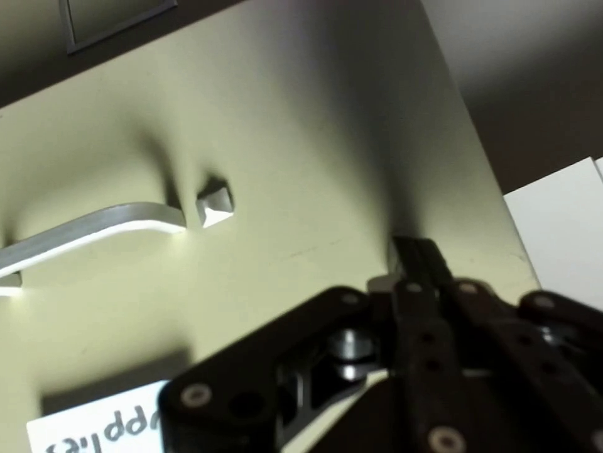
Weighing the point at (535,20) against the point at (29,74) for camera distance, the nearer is the point at (29,74).
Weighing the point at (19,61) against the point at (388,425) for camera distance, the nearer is the point at (388,425).
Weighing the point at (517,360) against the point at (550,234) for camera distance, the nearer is the point at (517,360).
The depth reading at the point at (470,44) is 109.7 centimeters.
